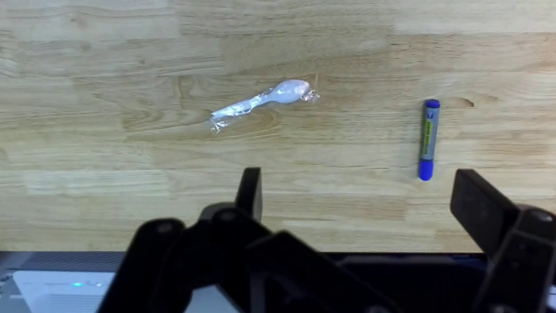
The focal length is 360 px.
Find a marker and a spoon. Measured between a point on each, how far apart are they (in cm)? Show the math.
Marker: pixel (432, 104), depth ≈ 49.5 cm
Spoon: pixel (291, 89), depth ≈ 49.8 cm
Offset across the image ≈ 19.6 cm
Depth offset = 49.8 - 49.5 = 0.3 cm
Straight-line distance = sqrt(offset across the image^2 + depth offset^2) = sqrt(19.6^2 + 0.3^2) = 19.6 cm
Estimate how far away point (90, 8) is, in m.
0.469
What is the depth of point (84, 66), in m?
0.504
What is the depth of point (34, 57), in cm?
50.2
